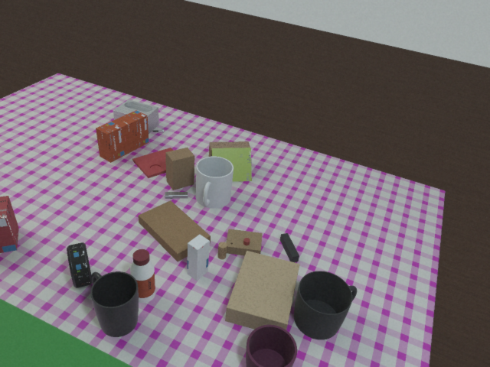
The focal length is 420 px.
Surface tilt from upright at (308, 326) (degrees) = 4 deg
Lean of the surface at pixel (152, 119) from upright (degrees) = 0 deg
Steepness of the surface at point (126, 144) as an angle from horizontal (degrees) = 90 deg
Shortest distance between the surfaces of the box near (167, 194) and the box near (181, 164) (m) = 0.02 m
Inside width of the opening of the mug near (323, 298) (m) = 0.10 m
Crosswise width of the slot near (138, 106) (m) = 0.04 m
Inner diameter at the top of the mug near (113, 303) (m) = 0.07 m
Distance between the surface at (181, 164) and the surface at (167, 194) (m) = 0.09 m
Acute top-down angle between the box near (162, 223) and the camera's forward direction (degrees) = 47 deg
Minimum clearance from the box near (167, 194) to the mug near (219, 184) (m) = 0.02 m
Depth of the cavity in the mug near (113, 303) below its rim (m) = 0.09 m
